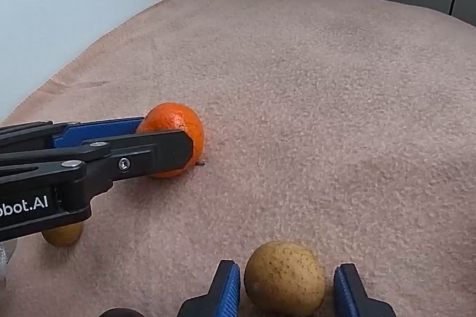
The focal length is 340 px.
Q1. From this photo, how wide is the brown fruit? No need to be exact.
A1. 3cm

Q2. please estimate depth for the brown fruit
No need to be exact.
A2. 11cm

